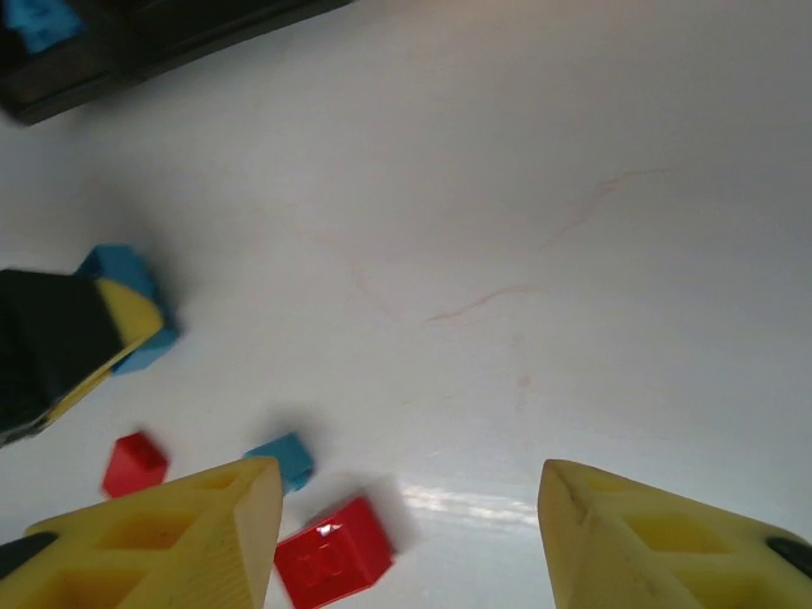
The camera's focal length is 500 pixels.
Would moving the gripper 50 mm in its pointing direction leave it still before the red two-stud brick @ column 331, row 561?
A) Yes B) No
A)
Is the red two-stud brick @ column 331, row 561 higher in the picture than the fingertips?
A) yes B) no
B)
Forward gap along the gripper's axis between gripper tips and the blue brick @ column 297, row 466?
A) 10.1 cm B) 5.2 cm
A)
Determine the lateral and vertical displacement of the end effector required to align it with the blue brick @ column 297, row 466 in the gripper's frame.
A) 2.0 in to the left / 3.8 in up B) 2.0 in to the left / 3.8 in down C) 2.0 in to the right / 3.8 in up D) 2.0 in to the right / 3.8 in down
B)
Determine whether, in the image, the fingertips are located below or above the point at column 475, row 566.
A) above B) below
A)
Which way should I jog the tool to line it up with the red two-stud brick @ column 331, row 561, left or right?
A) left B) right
A)
